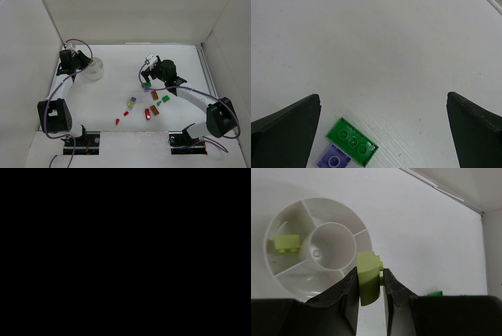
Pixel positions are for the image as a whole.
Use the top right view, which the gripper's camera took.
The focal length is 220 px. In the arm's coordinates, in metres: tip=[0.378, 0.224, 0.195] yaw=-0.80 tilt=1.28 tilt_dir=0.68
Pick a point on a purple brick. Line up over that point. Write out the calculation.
Purple brick: at (333, 162)
Where the gripper would land: (354, 129)
Gap right in the picture ≈ -0.023 m
Gap up in the picture ≈ -0.041 m
Picture right, in the arm's axes = (cos(yaw), sin(yaw)) = (cos(-0.80), sin(-0.80)) = (0.697, -0.717)
Picture up, in the arm's axes = (-sin(yaw), cos(yaw)) = (0.717, 0.697)
Move = gap right × picture right + gap up × picture up = -0.023 × (0.697, -0.717) + (-0.041) × (0.717, 0.697) = (-0.045, -0.012) m
Goal = tip + move = (0.378, 0.224) + (-0.045, -0.012) = (0.333, 0.212) m
Distance to move = √((-0.045)² + (-0.012)²) = 0.047 m
Lined up already (within 0.02 m)? 0.047 ≥ 0.02, so no
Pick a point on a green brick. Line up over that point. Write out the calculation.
Green brick: at (352, 142)
Where the gripper would land: (354, 129)
Gap right in the picture ≈ -0.001 m
Gap up in the picture ≈ -0.016 m
Picture right, in the arm's axes = (cos(yaw), sin(yaw)) = (cos(-0.80), sin(-0.80)) = (0.697, -0.717)
Picture up, in the arm's axes = (-sin(yaw), cos(yaw)) = (0.717, 0.697)
Move = gap right × picture right + gap up × picture up = -0.001 × (0.697, -0.717) + (-0.016) × (0.717, 0.697) = (-0.012, -0.010) m
Goal = tip + move = (0.378, 0.224) + (-0.012, -0.010) = (0.366, 0.214) m
Distance to move = √((-0.012)² + (-0.010)²) = 0.016 m
Lined up already (within 0.02 m)? 0.016 < 0.02, so yes
